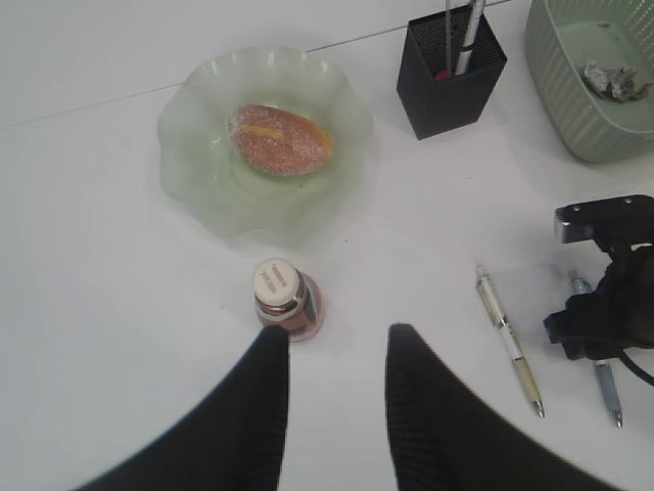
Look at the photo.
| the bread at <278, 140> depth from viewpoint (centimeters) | 49.7 |
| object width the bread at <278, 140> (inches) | 2.5 |
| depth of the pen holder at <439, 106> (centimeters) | 50.1 |
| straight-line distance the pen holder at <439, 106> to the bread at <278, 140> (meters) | 0.164 |
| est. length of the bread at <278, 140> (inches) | 4.3 |
